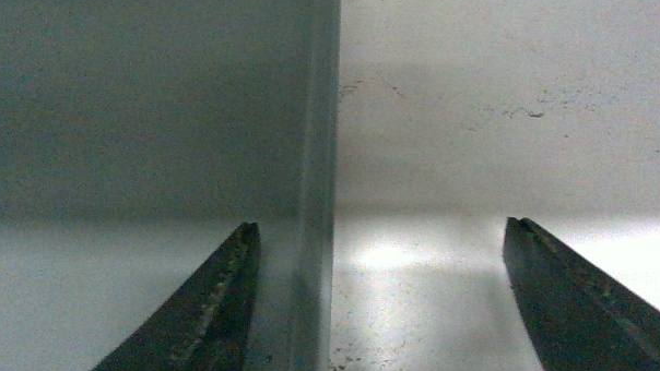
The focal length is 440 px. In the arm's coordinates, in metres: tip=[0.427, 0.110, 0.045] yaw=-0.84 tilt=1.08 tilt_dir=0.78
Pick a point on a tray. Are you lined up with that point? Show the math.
Tray: pixel (160, 49)
Going straight down, the gripper lands at: (379, 241)
Error right in the image ≈ -0.069 m
Error up in the image ≈ 0.063 m
Image right, in the arm's axes = (cos(yaw), sin(yaw)) = (cos(-0.84), sin(-0.84)) = (0.667, -0.745)
Image up, in the arm's axes = (-sin(yaw), cos(yaw)) = (0.745, 0.667)
Move = error right × image right + error up × image up = -0.069 × (0.667, -0.745) + 0.063 × (0.745, 0.667) = (0.001, 0.093) m
Goal = tip + move = (0.427, 0.110) + (0.001, 0.093) = (0.428, 0.203) m
Length of the move = √(0.001² + 0.093²) = 0.093 m
Lined up (within 0.02 m)? 0.093 ≥ 0.02, so no
